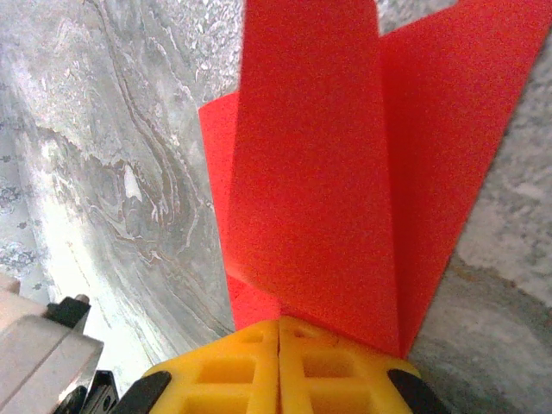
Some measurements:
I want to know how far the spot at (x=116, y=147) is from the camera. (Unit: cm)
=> About 17.2cm.
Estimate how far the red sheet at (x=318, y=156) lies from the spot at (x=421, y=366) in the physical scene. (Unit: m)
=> About 0.046m.
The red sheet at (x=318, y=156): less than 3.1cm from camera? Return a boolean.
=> False
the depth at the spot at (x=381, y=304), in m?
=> About 0.068m.
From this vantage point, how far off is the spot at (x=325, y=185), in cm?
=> About 6.9cm.
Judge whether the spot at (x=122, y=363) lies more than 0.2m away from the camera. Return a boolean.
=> True
